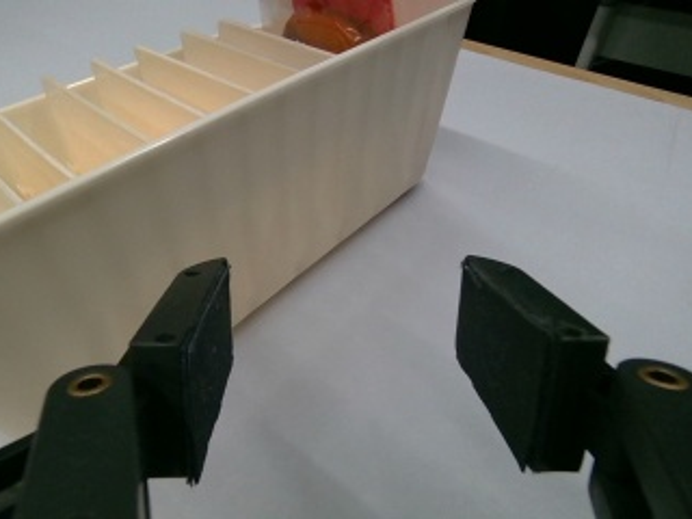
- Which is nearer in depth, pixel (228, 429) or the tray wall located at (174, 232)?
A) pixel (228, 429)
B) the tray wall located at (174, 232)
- B
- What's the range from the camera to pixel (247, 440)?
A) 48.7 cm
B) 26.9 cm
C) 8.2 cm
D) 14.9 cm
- D
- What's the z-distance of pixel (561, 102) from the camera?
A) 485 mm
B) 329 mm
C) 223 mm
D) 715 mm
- B
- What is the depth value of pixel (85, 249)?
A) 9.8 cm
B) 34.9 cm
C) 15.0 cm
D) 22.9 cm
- A
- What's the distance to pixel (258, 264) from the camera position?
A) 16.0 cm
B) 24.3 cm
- A
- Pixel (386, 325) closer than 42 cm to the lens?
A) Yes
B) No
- A
